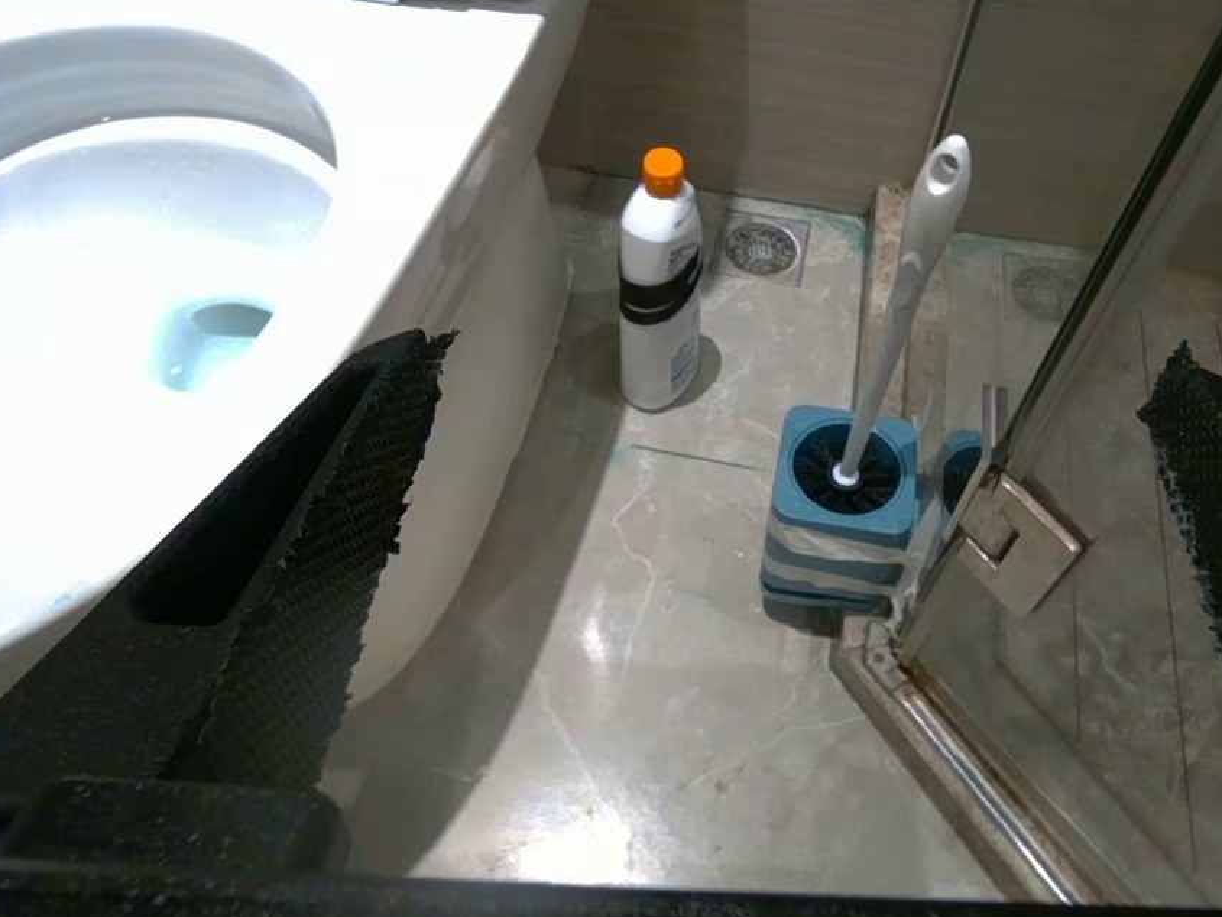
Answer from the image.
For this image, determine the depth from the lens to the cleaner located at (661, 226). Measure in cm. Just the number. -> 72.0
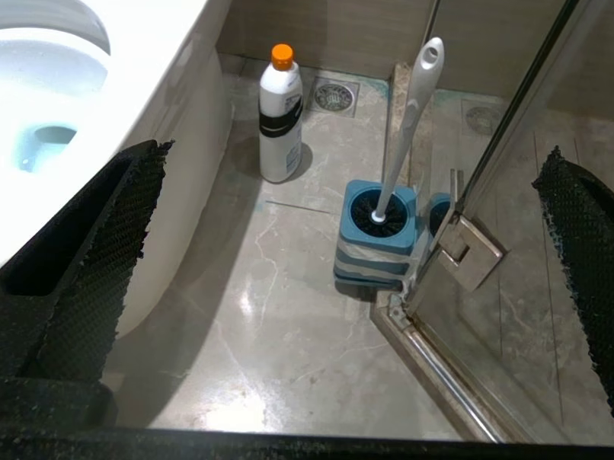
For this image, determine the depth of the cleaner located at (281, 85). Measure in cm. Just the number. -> 72.1
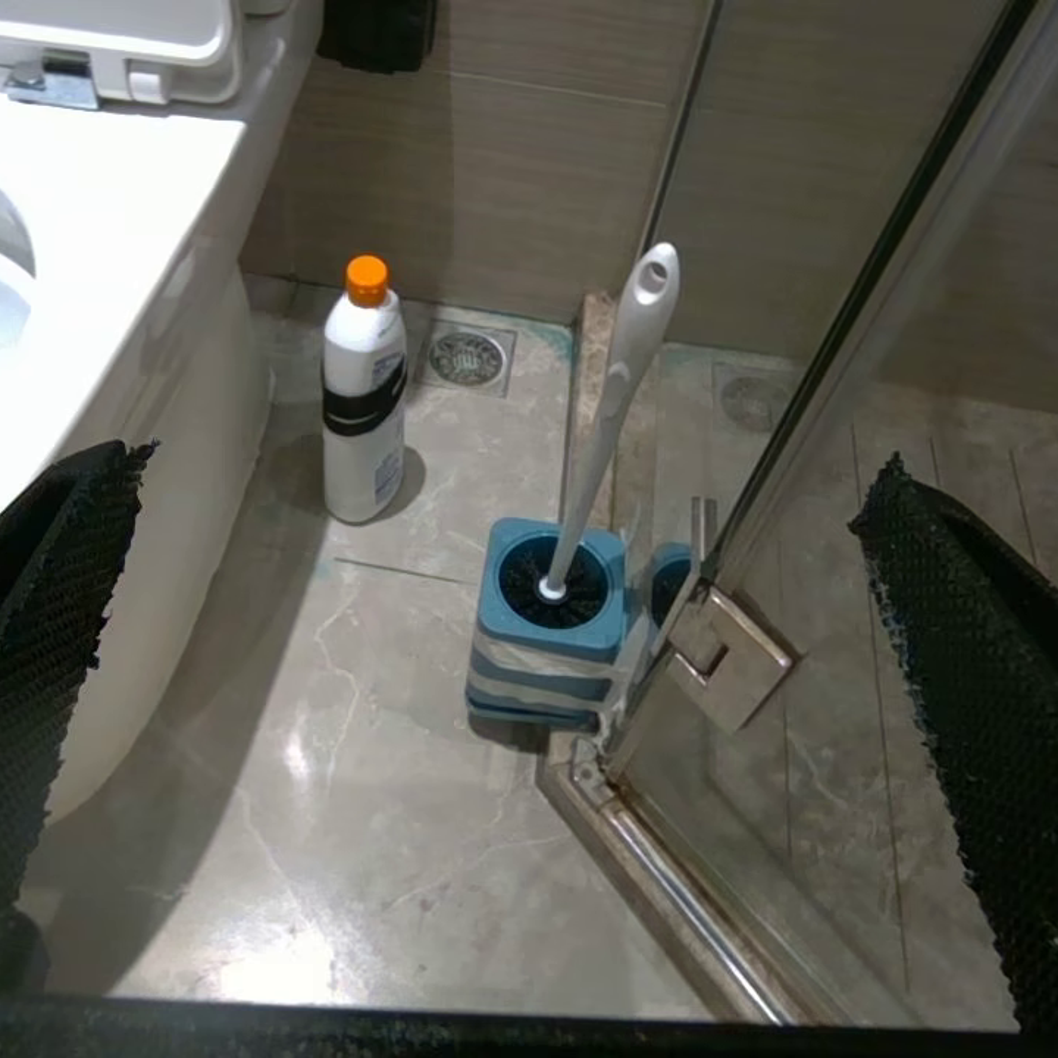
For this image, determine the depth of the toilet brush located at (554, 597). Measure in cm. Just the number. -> 66.7
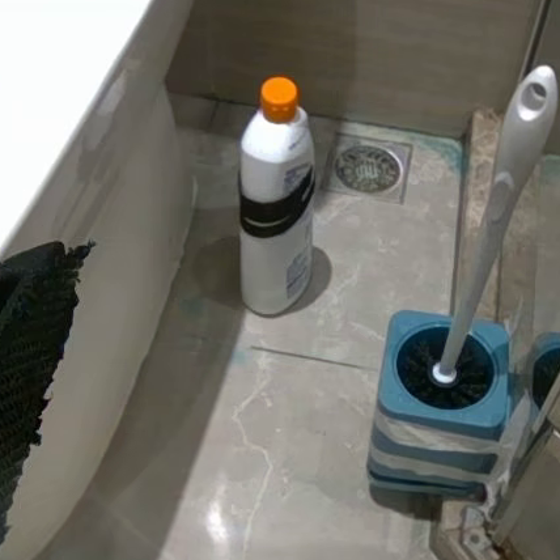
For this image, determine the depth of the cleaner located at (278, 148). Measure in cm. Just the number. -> 72.1
